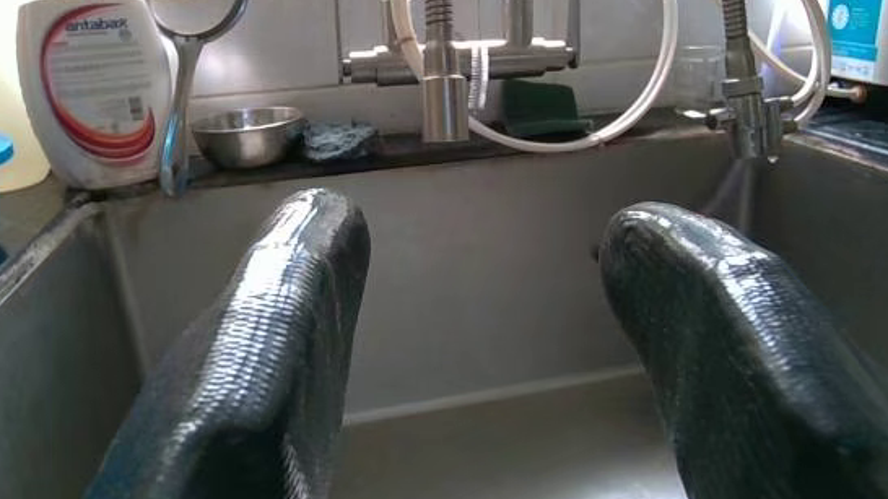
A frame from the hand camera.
If a hand at the photo's centre retreats from the bottle at 93,56, does it go right or left?

Right.

From the middle of the image, which direction, right or left, should a sideways sweep go so that it reaches the border having never met the bottle at 93,56?

Right.

